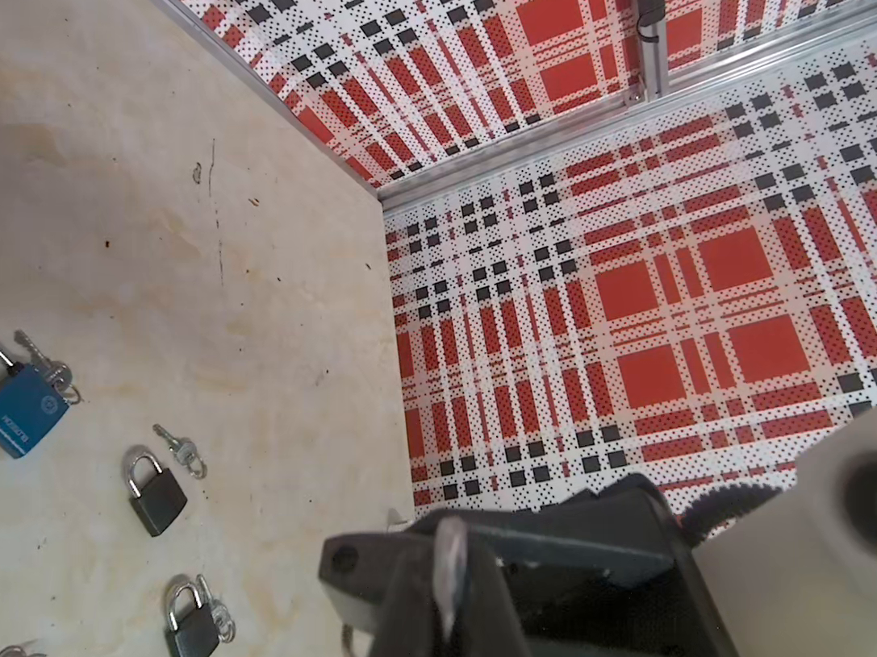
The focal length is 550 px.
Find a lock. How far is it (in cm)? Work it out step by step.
Position in the image: (156, 501)
Edges: (127, 451), (172, 521)
Apparent size = sqrt((172 - 127)**2 + (521 - 451)**2) = 83 px
Physical size ~ 5.4 cm
Distance = focal length * physical size / apparent size = 550 * 5.4 / 83 = 35.8 cm
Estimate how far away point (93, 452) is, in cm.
34.9
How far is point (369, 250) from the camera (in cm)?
79.9
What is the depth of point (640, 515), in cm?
16.6
